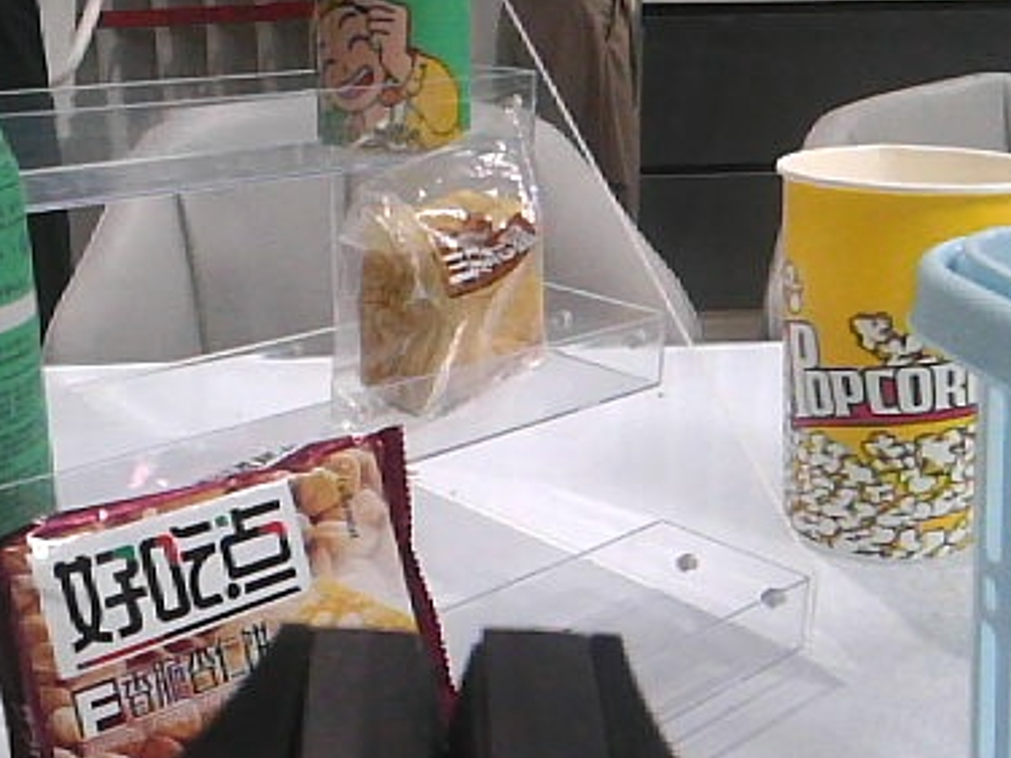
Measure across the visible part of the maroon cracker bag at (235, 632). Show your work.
True size: about 13.4 cm
Edge pixels: (1, 701), (421, 578)
Apparent size = sqrt((421 - 1)^2 + (701 - 578)^2) = 438 px
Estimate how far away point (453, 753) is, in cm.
10.1
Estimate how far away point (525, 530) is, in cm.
65.4
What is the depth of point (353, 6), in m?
0.52
